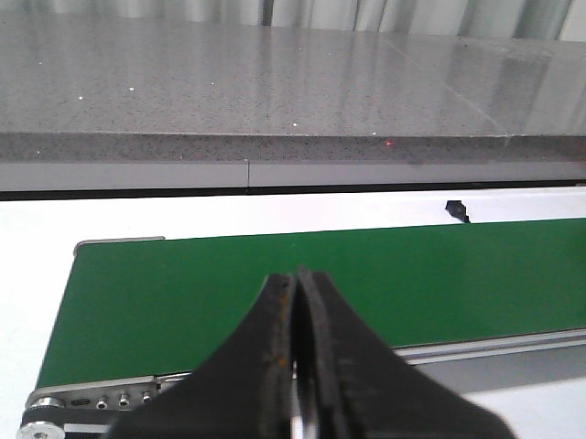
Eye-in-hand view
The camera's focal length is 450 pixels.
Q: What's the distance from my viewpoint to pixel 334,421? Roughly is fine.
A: I'd say 65 mm.
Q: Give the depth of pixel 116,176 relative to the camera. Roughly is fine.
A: 598 mm.
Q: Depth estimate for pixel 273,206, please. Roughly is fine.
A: It's 623 mm away.
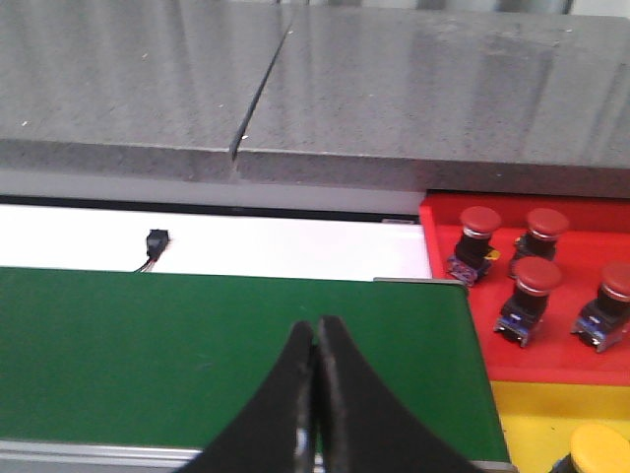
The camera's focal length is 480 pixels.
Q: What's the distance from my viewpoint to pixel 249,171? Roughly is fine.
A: I'd say 542 mm.
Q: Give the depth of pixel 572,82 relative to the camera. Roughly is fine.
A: 695 mm.
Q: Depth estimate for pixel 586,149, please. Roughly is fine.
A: It's 536 mm away.
